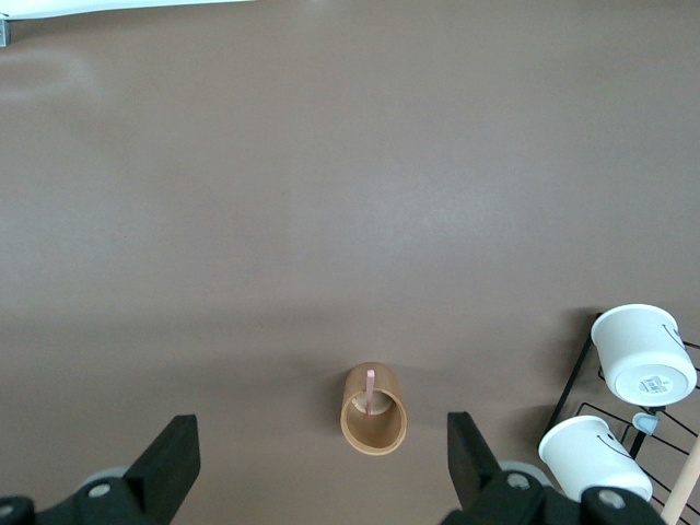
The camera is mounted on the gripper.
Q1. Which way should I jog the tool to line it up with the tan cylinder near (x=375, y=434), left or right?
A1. right

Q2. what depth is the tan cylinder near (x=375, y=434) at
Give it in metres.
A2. 0.545 metres

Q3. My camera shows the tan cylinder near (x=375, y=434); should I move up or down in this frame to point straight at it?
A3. down

